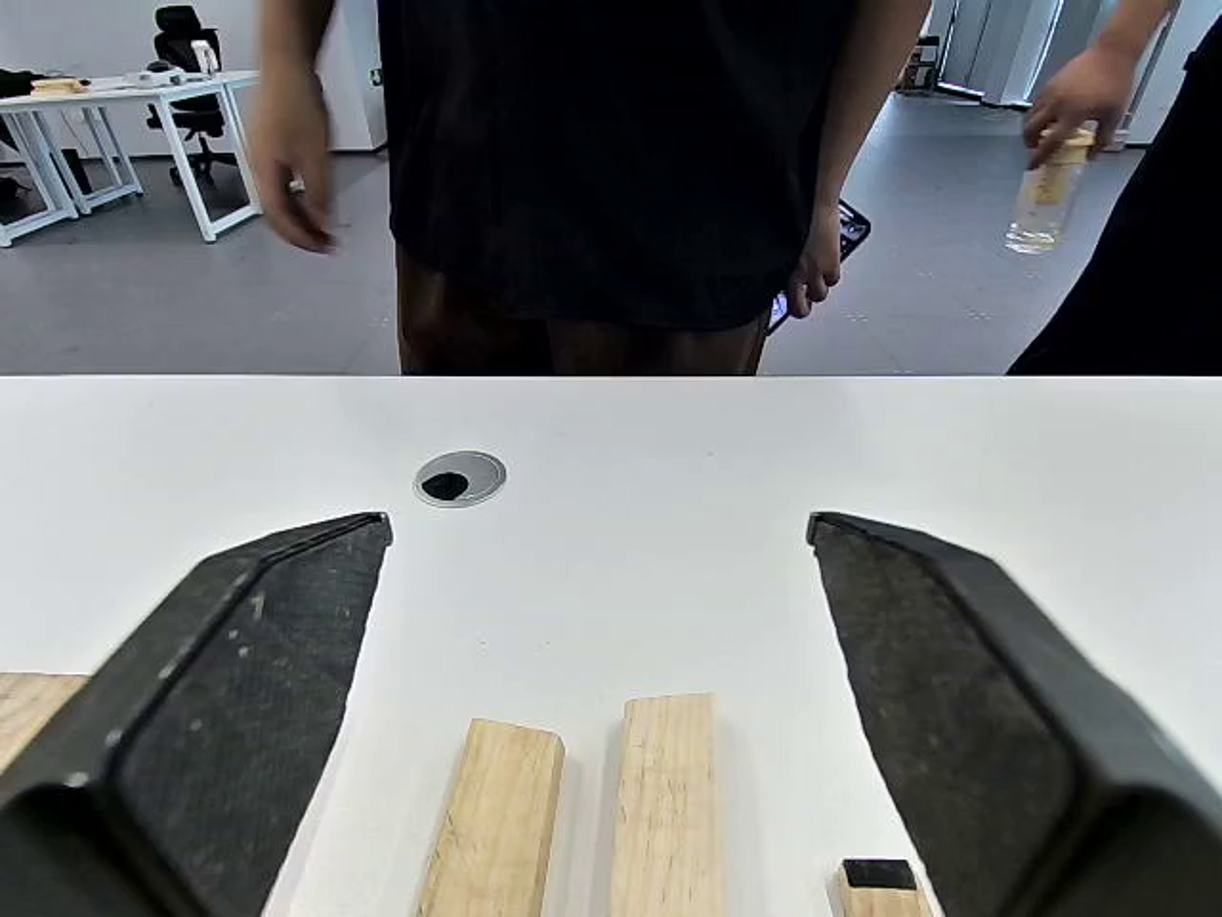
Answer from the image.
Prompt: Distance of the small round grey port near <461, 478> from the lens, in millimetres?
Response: Approximately 342 millimetres.

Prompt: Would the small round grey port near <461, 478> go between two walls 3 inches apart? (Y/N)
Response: Y.

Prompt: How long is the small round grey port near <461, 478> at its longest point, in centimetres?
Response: I'd put the small round grey port near <461, 478> at 5.2 centimetres.

